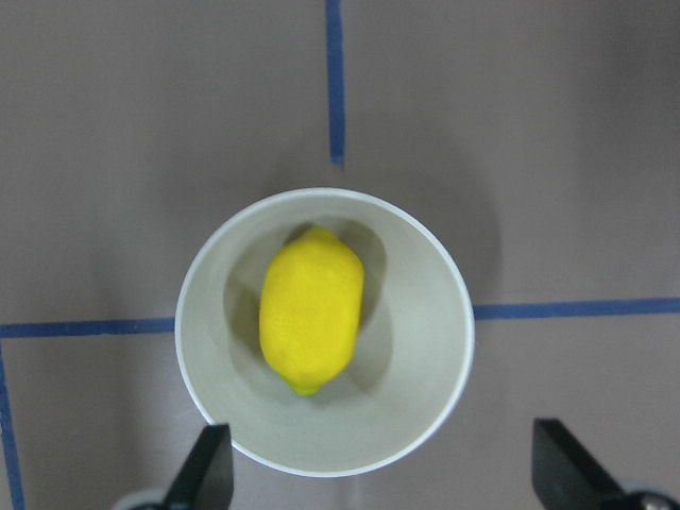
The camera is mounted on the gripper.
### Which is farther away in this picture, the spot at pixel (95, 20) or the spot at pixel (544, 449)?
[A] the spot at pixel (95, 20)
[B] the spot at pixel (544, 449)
[A] the spot at pixel (95, 20)

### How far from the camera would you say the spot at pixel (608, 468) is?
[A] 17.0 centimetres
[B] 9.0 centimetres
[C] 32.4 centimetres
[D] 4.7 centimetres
[C] 32.4 centimetres

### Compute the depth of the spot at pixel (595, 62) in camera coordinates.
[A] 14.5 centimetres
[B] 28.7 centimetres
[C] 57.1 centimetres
[B] 28.7 centimetres

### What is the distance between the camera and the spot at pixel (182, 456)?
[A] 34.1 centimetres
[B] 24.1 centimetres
[A] 34.1 centimetres

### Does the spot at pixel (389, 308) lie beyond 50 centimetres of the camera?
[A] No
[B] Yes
[A] No

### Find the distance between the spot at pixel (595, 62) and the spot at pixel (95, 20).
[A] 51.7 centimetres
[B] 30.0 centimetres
[B] 30.0 centimetres

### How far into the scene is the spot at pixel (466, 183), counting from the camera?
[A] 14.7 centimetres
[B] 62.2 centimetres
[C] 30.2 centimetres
[C] 30.2 centimetres

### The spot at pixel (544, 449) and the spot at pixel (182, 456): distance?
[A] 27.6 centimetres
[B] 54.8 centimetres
[A] 27.6 centimetres

